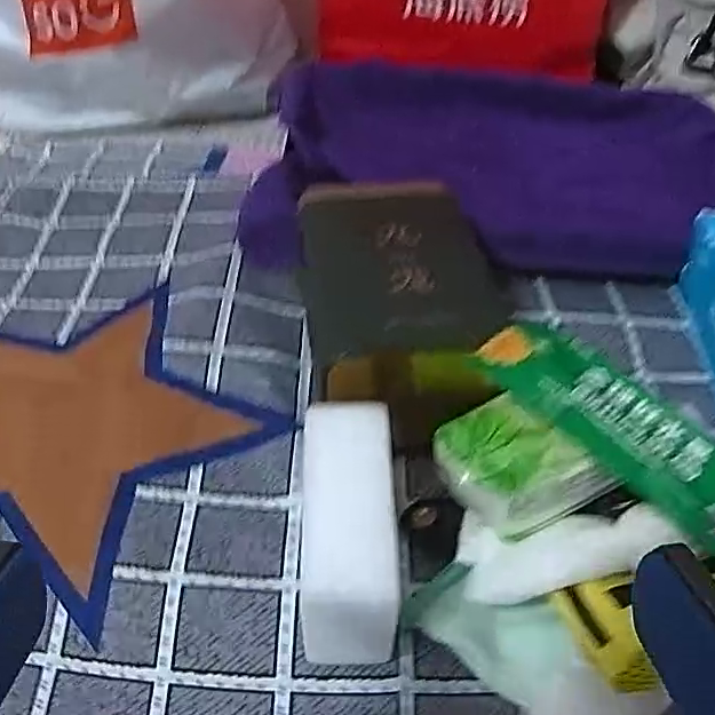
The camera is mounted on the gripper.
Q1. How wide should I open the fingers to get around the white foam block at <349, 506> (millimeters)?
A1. Approx. 29mm.

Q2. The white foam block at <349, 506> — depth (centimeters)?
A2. Approx. 22cm.

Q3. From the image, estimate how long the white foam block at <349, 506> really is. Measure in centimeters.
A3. Approx. 9cm.

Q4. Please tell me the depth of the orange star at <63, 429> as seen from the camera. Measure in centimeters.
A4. Approx. 30cm.

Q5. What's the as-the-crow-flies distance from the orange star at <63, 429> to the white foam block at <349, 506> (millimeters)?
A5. Approx. 153mm.

